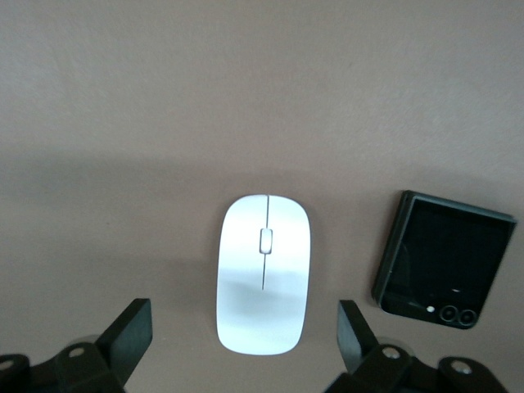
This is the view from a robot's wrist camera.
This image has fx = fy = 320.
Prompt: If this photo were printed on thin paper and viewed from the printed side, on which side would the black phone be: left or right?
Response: right

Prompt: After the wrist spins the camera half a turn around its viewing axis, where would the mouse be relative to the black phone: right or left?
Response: right

